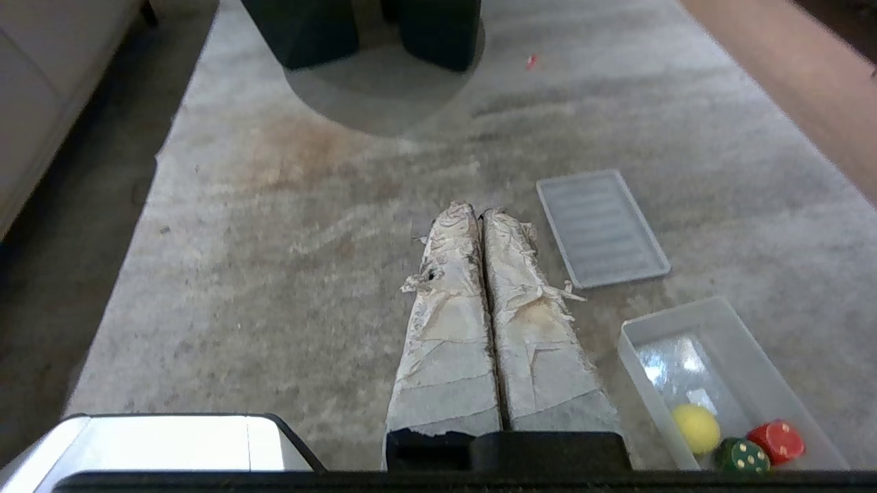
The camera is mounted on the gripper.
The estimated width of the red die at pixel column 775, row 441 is 5.3 cm.
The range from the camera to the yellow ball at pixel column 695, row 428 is 60.4 cm.
